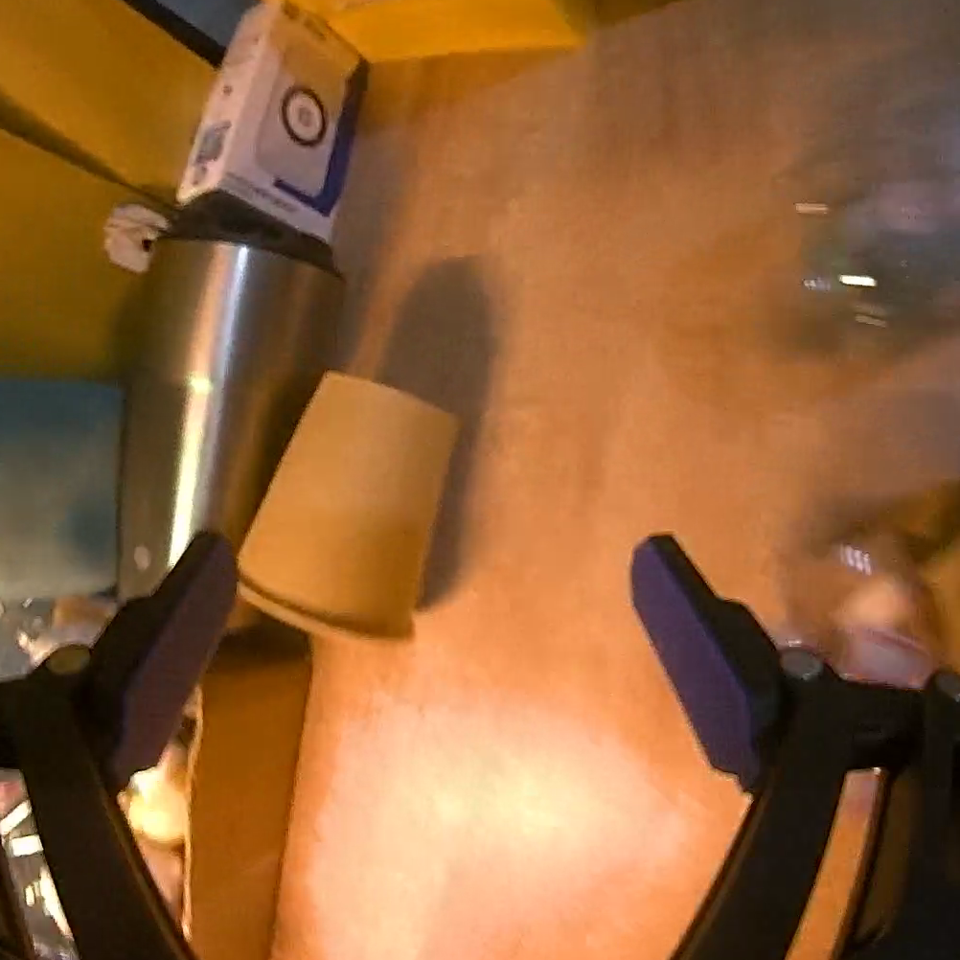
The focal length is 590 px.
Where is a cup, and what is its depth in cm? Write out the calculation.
Pixel: (334, 554)
Endpoints: (316, 632), (376, 384)
Size in pixels = sqrt((376 - 316)^2 + (632 - 384)^2) = 255 px
Physical size ≈ 8.1 cm
Distance = focal length * physical size / size in pixels = 590 * 8.1 / 255 = 18.7 cm
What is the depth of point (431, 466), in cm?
19.7
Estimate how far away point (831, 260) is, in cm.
16.2
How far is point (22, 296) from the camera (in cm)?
18.6
